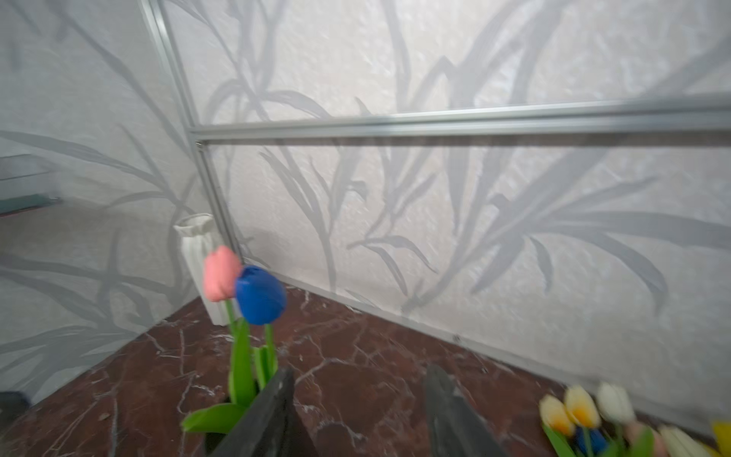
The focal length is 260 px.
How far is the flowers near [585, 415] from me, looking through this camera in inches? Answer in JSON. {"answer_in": 13.0}
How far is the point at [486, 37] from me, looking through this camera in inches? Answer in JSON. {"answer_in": 13.1}
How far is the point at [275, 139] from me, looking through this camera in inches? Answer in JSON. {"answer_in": 23.3}
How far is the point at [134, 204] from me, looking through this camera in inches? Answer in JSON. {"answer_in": 25.0}
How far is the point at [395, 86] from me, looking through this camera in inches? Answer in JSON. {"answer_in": 16.3}
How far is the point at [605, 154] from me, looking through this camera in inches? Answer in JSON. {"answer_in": 12.6}
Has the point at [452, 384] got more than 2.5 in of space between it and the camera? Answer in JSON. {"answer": true}
